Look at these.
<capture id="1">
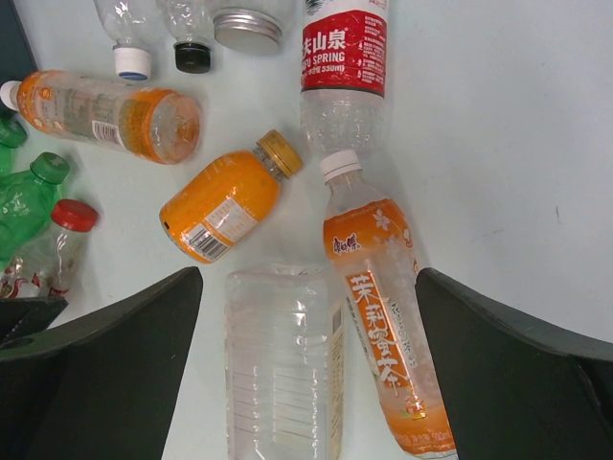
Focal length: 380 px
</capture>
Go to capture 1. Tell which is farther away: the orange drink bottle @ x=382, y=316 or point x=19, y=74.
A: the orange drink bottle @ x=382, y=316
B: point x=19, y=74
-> B: point x=19, y=74
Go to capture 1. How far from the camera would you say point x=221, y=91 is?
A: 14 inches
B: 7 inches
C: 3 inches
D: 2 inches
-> A: 14 inches
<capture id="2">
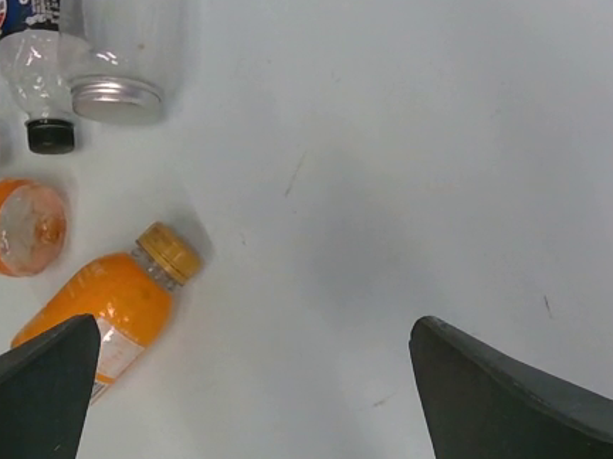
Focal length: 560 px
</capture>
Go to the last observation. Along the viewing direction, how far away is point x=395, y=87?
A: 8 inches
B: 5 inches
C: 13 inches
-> C: 13 inches
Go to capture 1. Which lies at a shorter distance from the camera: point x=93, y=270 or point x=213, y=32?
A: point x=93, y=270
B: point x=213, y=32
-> B: point x=213, y=32
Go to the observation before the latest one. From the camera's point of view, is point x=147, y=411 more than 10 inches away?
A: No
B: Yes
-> A: No
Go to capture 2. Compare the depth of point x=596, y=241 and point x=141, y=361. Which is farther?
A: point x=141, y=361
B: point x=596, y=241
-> A: point x=141, y=361
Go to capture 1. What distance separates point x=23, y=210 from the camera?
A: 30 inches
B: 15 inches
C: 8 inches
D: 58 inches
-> B: 15 inches
